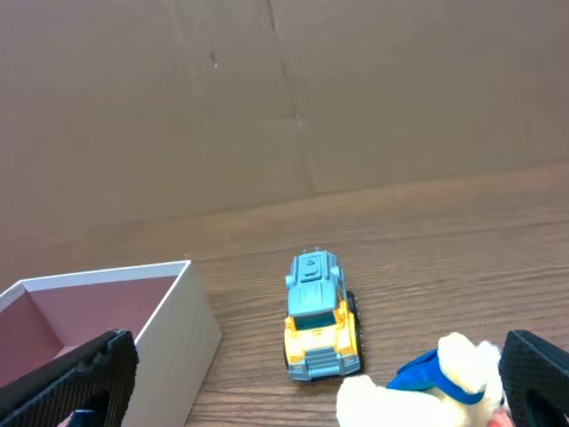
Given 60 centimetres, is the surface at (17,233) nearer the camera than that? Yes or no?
No
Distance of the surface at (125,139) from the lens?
65.3 centimetres
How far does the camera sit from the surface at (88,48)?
59.3 centimetres
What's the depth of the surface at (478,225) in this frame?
44.5 centimetres
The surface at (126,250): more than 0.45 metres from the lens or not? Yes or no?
Yes
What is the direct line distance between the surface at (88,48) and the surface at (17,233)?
42.1 centimetres
